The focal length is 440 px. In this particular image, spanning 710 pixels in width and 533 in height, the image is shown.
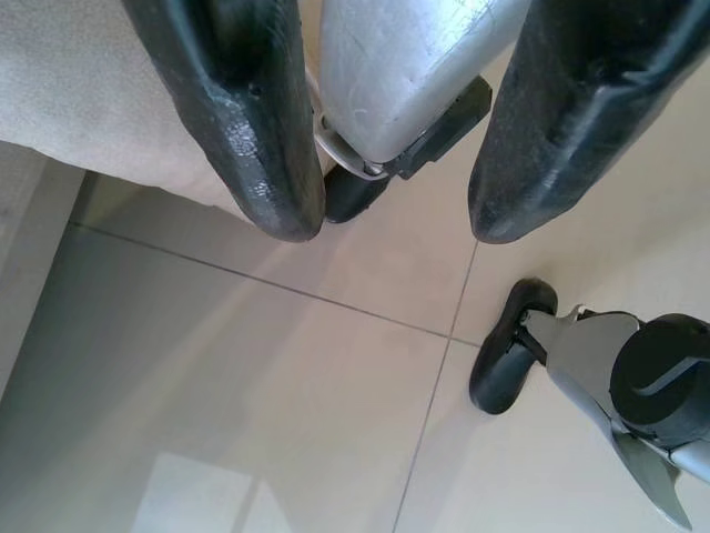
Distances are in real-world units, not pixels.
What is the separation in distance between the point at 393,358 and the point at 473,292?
6.21 inches

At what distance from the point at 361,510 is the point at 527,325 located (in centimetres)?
35.4

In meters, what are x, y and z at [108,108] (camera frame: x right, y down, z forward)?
(-0.137, -0.092, 0.245)

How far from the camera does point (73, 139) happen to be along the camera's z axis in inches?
9.94

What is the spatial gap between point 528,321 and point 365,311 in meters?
0.231

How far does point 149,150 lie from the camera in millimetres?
276

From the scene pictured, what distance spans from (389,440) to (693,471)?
0.411m

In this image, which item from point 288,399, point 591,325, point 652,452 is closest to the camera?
point 652,452

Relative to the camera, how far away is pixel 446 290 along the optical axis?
26.36 inches

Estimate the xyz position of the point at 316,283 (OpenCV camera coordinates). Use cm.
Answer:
(-5.6, 1.6, 66.9)

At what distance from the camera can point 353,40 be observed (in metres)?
0.150

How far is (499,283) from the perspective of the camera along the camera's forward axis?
676 millimetres

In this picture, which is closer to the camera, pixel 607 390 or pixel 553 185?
pixel 553 185

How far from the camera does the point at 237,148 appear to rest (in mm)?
64

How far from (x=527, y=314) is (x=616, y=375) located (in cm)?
28.5

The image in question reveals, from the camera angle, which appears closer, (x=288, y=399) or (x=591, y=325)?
(x=591, y=325)

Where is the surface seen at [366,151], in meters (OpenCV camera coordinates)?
(0.007, -0.061, 0.222)

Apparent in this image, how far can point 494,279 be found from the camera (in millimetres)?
676

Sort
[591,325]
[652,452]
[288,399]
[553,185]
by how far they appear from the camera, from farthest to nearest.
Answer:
[288,399], [591,325], [652,452], [553,185]

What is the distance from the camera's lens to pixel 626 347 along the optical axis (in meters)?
0.336

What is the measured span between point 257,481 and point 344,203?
419 millimetres

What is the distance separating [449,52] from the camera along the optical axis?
129 mm

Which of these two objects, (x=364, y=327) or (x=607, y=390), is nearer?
(x=607, y=390)
